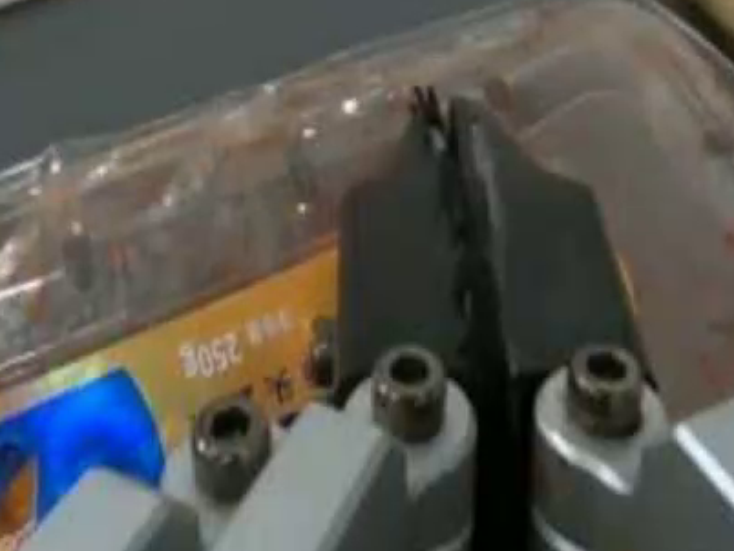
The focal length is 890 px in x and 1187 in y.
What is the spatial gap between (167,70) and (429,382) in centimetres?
11.2

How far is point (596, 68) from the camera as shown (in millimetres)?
182

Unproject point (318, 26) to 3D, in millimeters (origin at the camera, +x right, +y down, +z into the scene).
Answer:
(-10, -41, 193)

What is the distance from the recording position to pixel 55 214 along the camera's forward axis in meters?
0.17

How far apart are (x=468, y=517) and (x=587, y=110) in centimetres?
10.2

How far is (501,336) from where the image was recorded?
100mm

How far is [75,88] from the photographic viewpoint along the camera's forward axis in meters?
0.18

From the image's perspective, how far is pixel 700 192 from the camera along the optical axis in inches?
6.65

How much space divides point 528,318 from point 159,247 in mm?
83

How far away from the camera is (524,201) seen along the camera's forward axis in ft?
0.38

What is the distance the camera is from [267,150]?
0.17 m

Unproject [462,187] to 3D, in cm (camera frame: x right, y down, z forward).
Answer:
(1.3, -0.9, 12.3)

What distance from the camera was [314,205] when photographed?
0.17 m

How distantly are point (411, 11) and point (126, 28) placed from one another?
6.3cm

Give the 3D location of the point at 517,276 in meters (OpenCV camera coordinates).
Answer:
(0.018, 0.000, 0.105)

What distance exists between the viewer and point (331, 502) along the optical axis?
76 millimetres

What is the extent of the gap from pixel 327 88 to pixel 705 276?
7.7 centimetres
